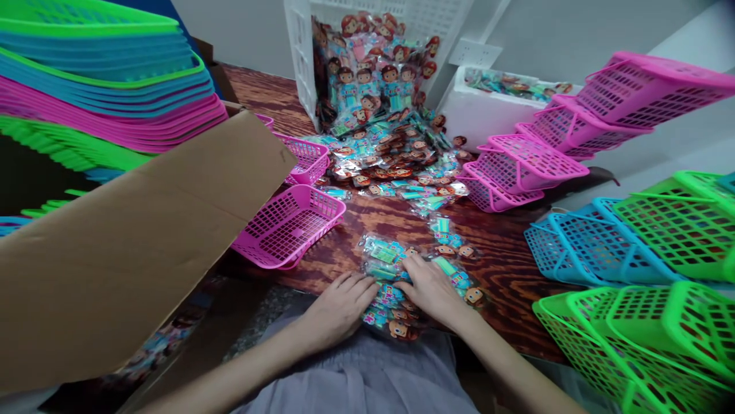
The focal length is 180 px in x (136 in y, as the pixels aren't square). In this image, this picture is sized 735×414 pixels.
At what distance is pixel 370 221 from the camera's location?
466 millimetres

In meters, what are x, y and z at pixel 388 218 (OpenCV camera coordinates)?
(0.071, 0.041, 0.480)

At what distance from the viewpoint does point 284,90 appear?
863 mm

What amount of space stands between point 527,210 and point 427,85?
2.142 ft

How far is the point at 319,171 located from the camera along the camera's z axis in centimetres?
48.1

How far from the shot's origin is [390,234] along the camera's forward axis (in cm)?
45.1

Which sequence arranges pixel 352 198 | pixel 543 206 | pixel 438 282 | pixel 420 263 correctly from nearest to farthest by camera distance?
pixel 438 282, pixel 420 263, pixel 352 198, pixel 543 206

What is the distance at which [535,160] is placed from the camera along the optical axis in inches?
15.55

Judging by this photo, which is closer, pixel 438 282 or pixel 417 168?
pixel 438 282

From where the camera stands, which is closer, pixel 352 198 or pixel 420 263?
pixel 420 263

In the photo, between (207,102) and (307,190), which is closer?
(207,102)

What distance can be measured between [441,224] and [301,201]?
0.364 m

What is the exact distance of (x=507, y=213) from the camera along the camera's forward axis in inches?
21.90

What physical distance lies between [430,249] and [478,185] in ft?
0.922

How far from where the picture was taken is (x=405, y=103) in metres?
0.554

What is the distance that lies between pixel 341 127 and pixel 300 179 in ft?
0.976

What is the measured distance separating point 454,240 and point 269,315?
94.4cm

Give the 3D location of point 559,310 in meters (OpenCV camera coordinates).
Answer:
(0.362, 0.252, 0.326)

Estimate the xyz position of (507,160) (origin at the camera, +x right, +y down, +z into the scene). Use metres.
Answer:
(0.345, -0.145, 0.424)

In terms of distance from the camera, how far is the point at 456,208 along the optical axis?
540mm

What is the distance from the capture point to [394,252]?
41.0cm

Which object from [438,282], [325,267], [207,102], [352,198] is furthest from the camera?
[352,198]

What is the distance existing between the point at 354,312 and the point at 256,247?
10.13 inches
